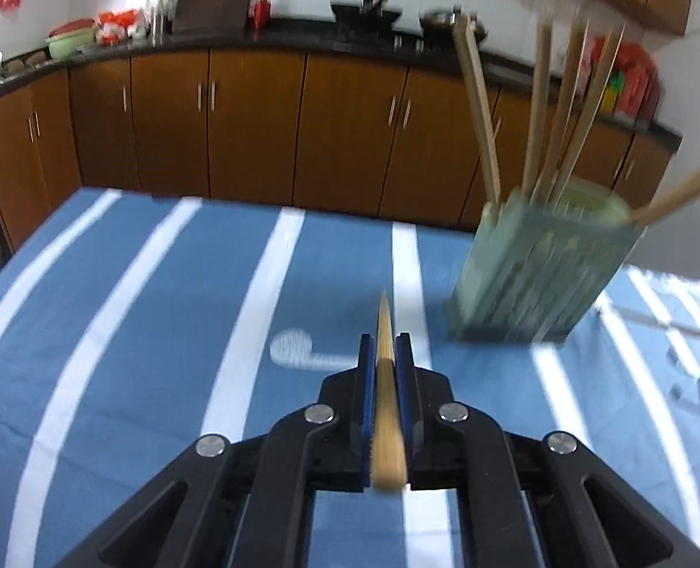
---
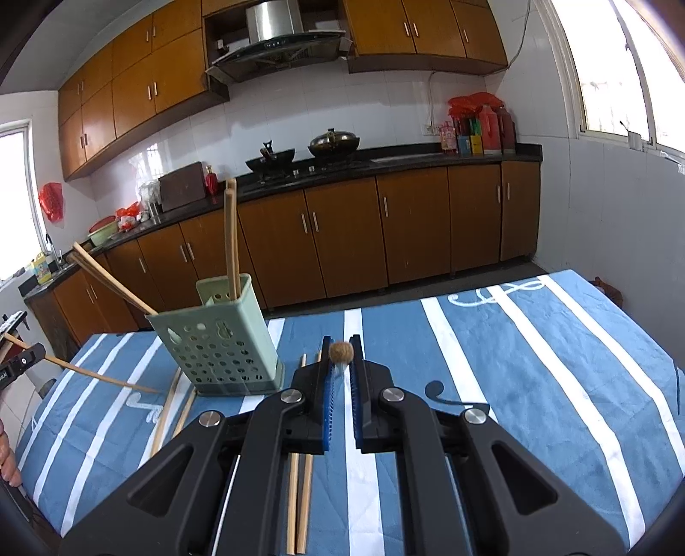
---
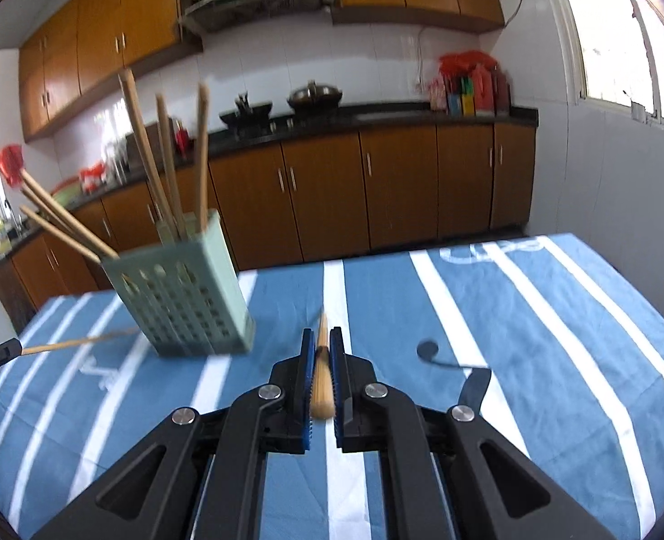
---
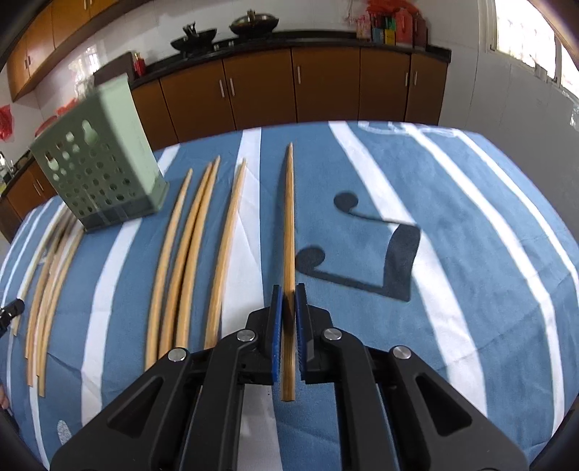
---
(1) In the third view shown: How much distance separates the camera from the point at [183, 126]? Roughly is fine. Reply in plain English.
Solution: I'd say 156 cm.
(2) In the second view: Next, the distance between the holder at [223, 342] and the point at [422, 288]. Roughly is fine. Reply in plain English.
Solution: ~150 cm
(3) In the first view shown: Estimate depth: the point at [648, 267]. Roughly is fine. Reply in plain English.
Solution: I'd estimate 147 cm.
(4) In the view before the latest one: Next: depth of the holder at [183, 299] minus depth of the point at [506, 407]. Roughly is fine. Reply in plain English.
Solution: 5 cm, approximately.
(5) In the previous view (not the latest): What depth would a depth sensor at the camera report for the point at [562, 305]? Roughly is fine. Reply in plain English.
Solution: The camera is 27 cm from the point at [562, 305].
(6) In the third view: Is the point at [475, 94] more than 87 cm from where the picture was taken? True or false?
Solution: True.
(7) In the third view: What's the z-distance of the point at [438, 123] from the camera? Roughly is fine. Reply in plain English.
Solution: Roughly 123 cm from the viewpoint.
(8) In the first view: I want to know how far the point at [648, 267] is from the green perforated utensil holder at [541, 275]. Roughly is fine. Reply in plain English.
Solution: Just about 197 cm.
